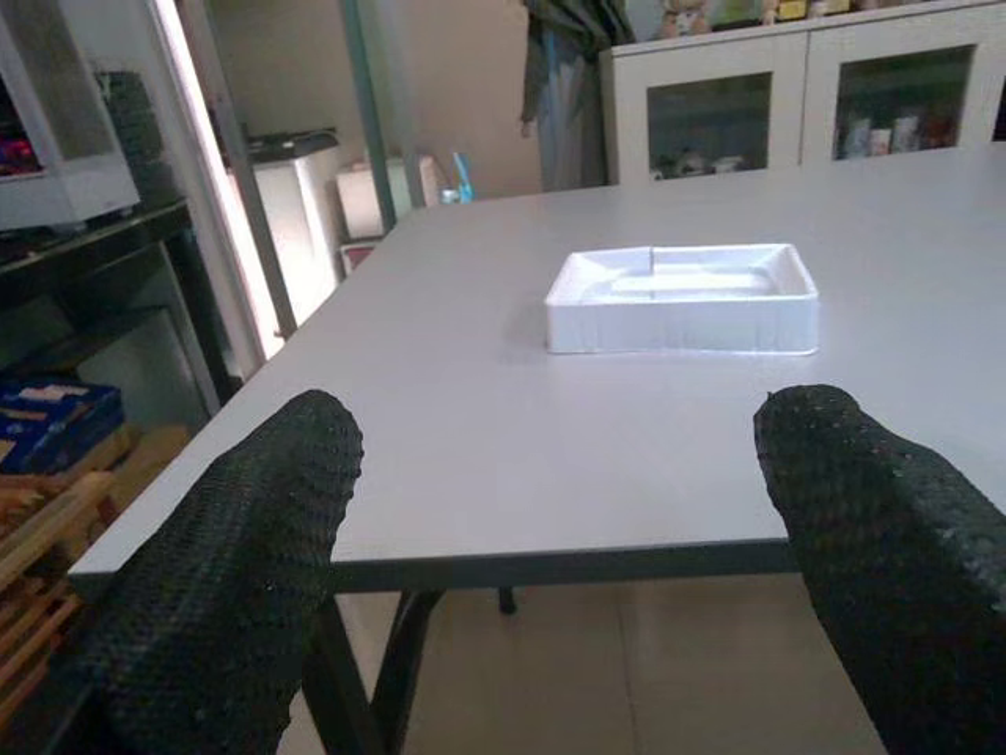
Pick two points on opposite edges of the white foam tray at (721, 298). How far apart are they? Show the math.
True size ≈ 15.2 cm
Edge pixels: (546, 298), (816, 298)
Size in pixels = 816 - 546 = 270 px
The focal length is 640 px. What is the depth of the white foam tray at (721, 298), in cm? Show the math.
Depth = focal length × true size / size in pixels = 640 × 15.2 / 270 = 36.0 cm
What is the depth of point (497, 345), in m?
0.417
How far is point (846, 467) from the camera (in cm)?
7.9
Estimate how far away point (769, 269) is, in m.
0.427
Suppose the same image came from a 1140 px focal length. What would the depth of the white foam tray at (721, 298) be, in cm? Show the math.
Depth = focal length × true size / size in pixels = 1140 × 15.2 / 270 = 64.2 cm
